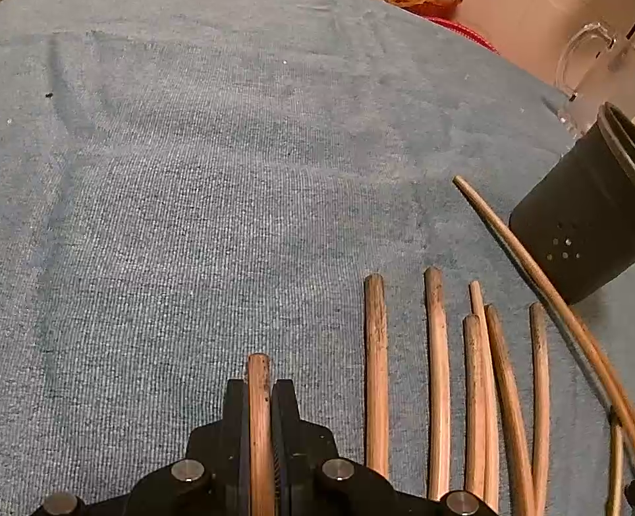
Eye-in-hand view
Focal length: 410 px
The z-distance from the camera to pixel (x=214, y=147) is 7.1 in.
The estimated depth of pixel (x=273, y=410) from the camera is 4.2 in.
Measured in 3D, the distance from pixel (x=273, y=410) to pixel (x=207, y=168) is 4.4 in.
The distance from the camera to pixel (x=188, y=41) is 8.9 in.
